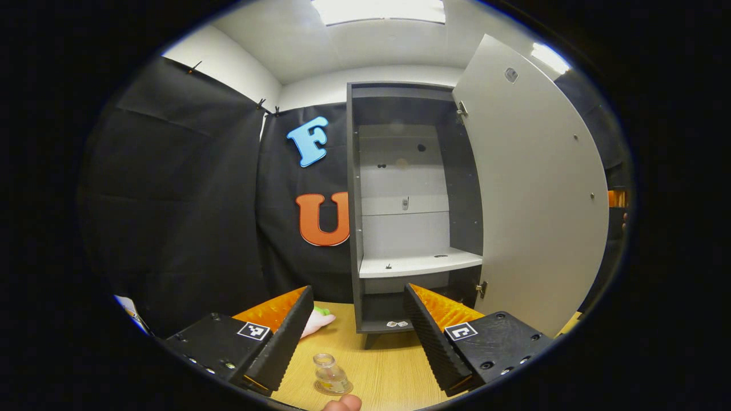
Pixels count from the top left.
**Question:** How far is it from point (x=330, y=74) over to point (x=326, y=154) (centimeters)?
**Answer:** 156.6 cm

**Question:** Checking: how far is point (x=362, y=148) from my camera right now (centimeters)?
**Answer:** 72.0 cm

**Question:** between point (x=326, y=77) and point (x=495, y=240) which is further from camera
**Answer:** point (x=326, y=77)

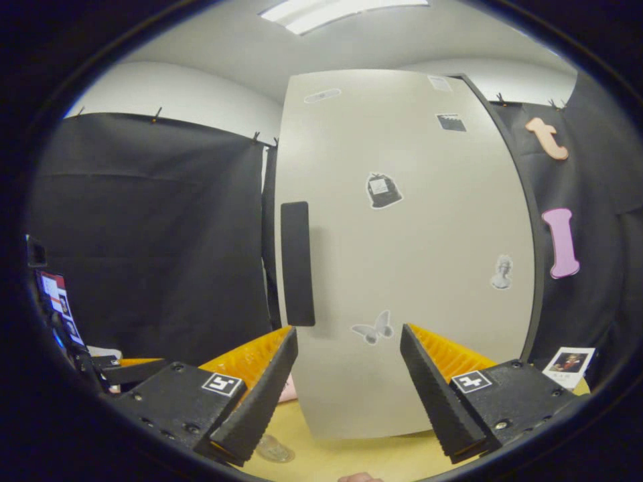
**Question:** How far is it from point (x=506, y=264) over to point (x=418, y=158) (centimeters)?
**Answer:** 23.4 cm

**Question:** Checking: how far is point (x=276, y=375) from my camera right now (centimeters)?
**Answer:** 9.9 cm

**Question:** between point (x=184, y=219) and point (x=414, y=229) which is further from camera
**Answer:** point (x=184, y=219)

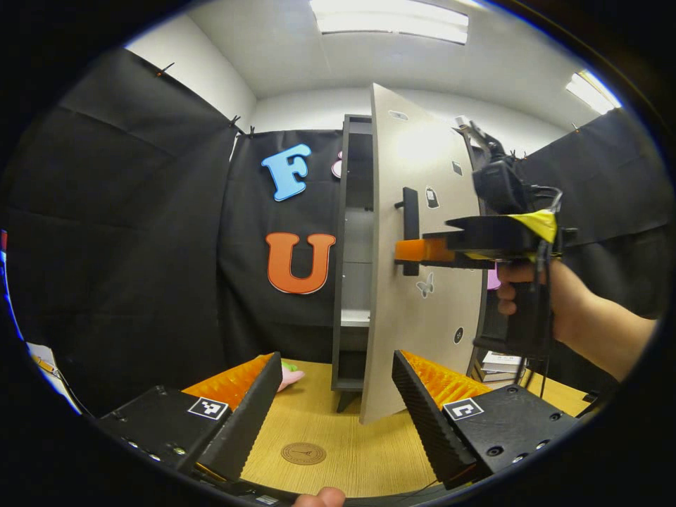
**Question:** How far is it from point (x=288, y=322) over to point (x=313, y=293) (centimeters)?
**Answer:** 20.5 cm

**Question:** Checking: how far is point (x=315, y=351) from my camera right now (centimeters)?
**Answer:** 99.6 cm

